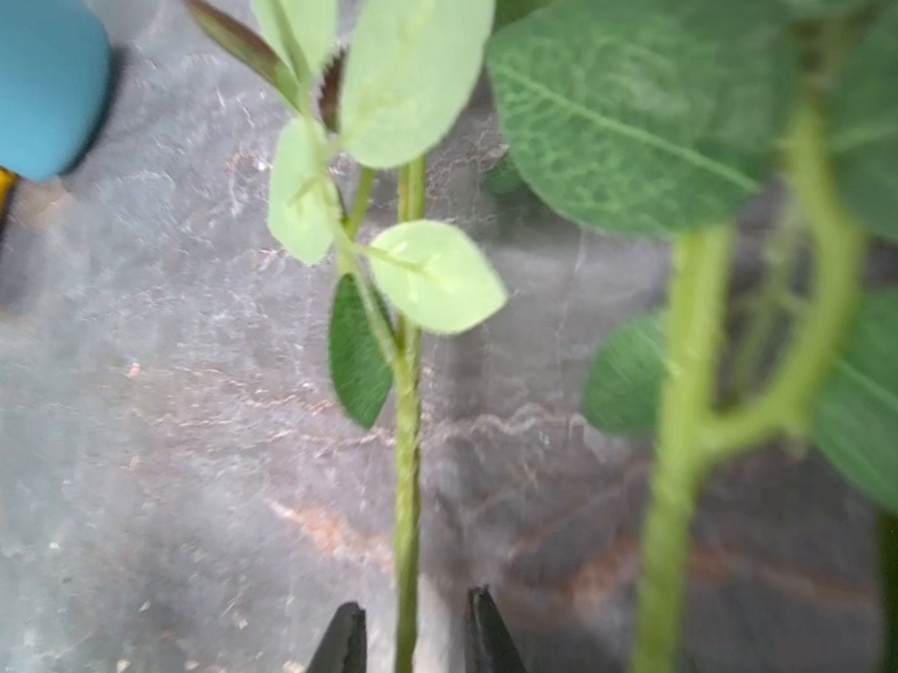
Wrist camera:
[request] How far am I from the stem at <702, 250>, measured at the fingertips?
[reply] 3.4 in
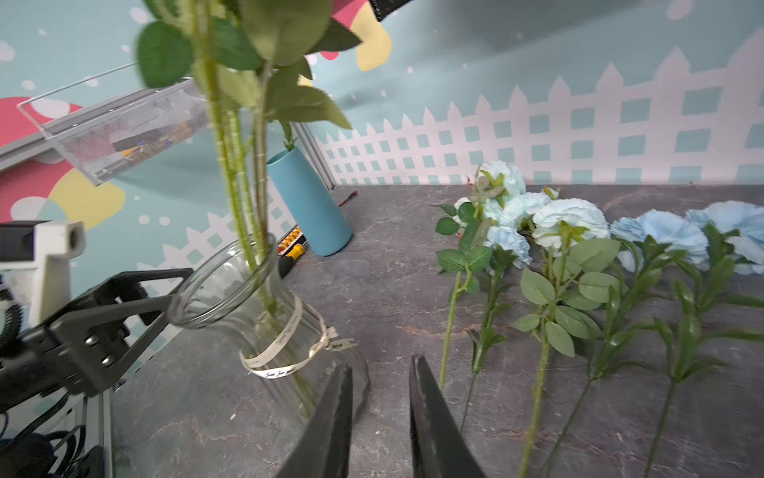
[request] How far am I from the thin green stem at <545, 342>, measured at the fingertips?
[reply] 10.1 in
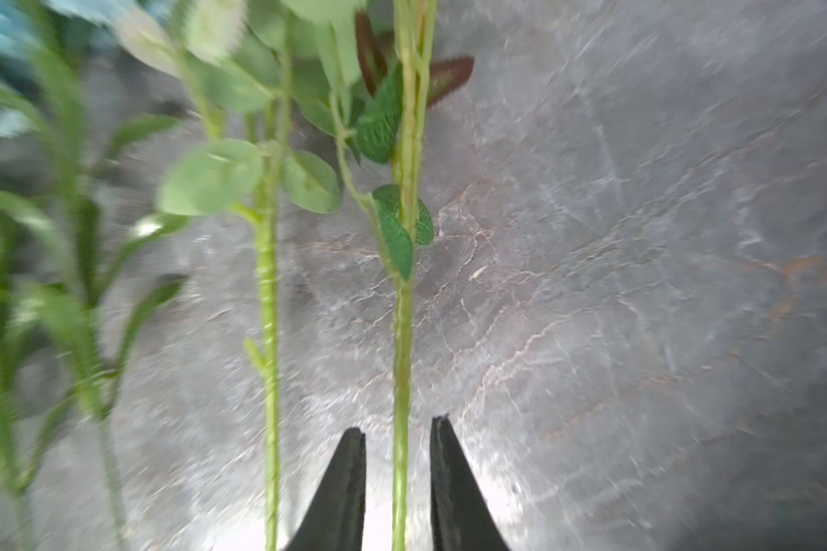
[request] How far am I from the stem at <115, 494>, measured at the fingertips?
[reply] 5.6 in
